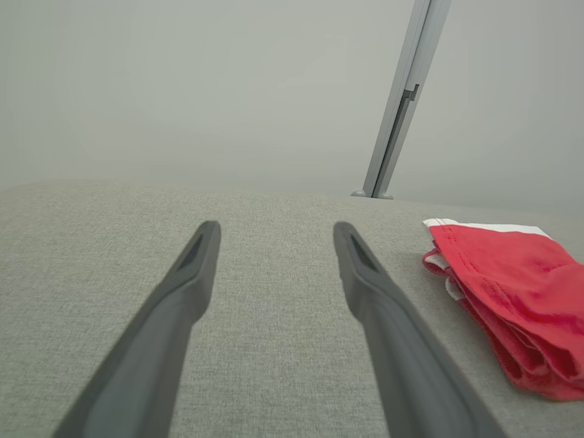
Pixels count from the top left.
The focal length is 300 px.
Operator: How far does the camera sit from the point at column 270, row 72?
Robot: 60.3 cm
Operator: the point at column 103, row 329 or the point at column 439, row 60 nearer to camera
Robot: the point at column 103, row 329
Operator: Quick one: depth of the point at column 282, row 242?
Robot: 31.4 cm
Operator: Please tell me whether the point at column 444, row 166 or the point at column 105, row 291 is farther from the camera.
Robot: the point at column 444, row 166
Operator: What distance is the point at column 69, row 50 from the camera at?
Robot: 56.3 cm
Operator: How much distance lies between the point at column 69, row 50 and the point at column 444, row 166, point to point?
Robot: 86.8 cm
